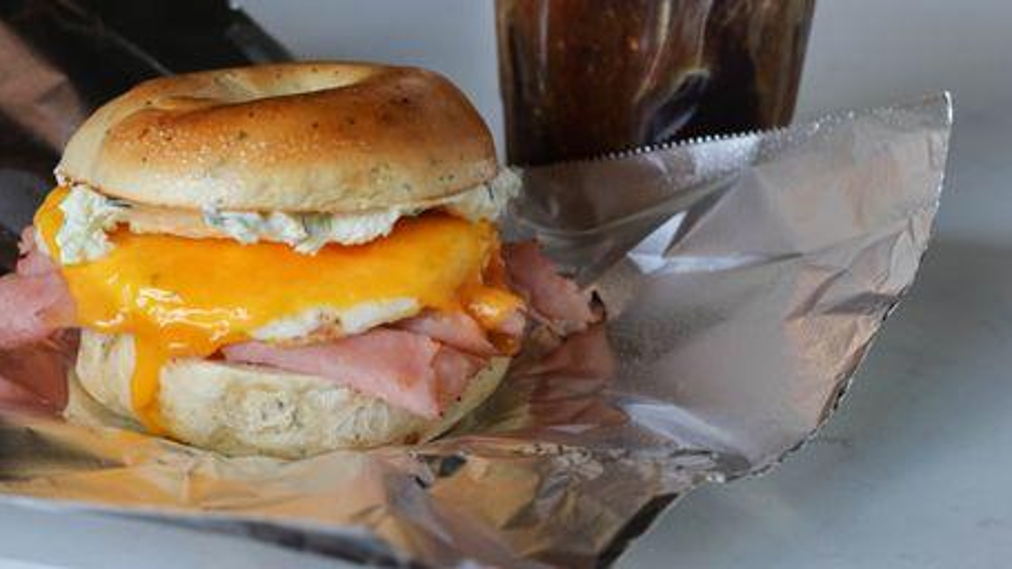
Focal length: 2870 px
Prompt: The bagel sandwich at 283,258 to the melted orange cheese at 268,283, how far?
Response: 0.8 centimeters

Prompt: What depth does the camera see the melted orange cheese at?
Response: I'd estimate 63.7 centimeters.

